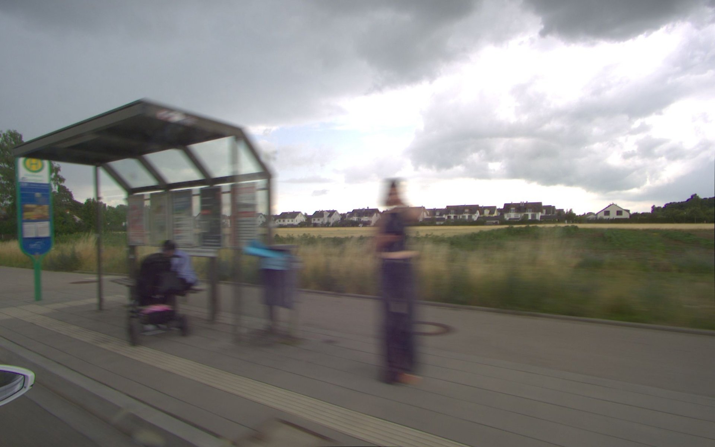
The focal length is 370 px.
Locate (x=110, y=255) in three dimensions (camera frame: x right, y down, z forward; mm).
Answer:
(-10821, 1059, 15976)

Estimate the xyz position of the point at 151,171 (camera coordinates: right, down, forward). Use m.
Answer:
(-3.34, -0.91, 5.92)

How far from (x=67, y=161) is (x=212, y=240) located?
9.54 feet

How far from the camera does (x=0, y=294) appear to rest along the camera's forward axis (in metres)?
8.40

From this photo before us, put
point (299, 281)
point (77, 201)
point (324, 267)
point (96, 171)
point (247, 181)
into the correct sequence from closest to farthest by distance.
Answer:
point (299, 281) → point (247, 181) → point (96, 171) → point (324, 267) → point (77, 201)

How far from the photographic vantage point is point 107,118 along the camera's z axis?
384cm

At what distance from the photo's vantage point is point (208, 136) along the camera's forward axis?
478 cm

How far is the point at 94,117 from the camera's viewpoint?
3.99 metres

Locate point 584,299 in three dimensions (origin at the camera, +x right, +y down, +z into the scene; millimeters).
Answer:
(3543, 1042, 5729)

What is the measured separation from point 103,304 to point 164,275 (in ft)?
11.1

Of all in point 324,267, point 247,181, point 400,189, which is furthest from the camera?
point 324,267

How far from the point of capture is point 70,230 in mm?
63379

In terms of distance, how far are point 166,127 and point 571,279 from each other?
628 centimetres

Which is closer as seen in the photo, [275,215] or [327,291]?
[275,215]

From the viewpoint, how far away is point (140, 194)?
21.4 ft

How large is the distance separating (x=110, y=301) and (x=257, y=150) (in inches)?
196

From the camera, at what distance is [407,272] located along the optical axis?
3.19m

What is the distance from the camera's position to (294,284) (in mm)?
4267

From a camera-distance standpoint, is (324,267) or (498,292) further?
(324,267)

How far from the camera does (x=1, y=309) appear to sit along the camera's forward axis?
21.1ft

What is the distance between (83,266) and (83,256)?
0.43 meters

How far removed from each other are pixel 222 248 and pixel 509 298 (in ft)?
15.7

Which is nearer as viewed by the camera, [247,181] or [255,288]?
[247,181]
